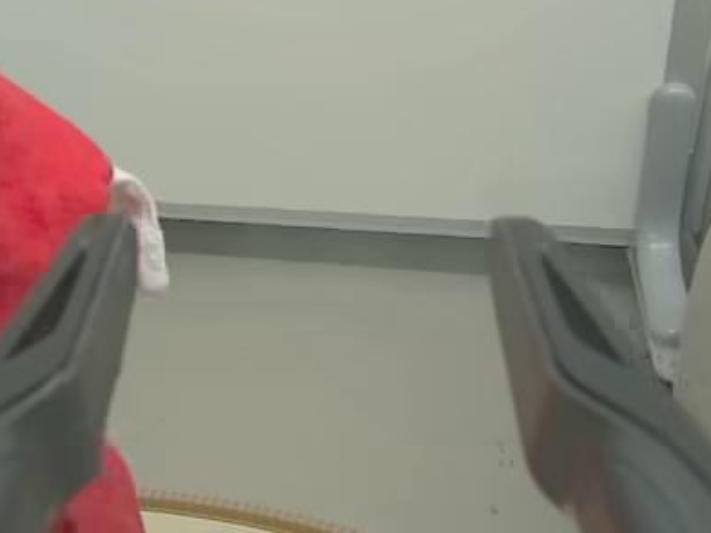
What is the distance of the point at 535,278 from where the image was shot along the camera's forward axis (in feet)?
0.330

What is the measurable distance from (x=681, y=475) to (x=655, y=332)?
0.760 metres

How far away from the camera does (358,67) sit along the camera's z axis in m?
0.853

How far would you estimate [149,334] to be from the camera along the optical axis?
902 millimetres

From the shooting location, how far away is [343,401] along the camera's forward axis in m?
0.824

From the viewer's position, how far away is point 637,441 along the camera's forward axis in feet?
0.268

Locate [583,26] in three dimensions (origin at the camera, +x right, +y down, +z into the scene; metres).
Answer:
(0.203, -0.216, 0.800)

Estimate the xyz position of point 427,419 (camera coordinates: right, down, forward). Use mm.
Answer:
(60, 132, 802)

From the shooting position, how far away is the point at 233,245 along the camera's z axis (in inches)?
40.77

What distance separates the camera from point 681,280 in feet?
2.749

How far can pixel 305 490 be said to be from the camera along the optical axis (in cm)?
74.1

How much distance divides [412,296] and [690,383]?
14.91 inches

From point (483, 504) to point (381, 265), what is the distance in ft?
1.093

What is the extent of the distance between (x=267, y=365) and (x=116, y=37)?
1.190 feet

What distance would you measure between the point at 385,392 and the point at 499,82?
0.308 metres

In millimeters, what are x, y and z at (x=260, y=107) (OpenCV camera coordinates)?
(-98, -161, 890)

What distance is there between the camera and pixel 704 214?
0.869 m
